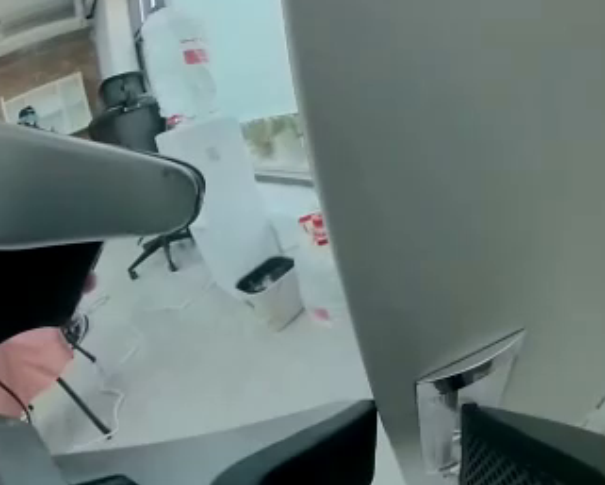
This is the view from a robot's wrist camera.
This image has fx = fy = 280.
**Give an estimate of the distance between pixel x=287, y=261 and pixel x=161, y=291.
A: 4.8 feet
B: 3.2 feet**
B

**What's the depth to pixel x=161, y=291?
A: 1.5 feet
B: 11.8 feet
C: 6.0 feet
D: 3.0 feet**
C

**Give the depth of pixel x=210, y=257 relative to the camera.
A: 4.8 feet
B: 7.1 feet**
A

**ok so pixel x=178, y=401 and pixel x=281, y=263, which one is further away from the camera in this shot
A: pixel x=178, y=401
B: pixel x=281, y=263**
B

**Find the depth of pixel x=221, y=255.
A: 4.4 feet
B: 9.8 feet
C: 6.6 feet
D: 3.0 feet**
A

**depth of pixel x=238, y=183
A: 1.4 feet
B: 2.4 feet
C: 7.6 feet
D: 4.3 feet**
D

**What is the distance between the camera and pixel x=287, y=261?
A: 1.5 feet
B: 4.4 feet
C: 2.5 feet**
B

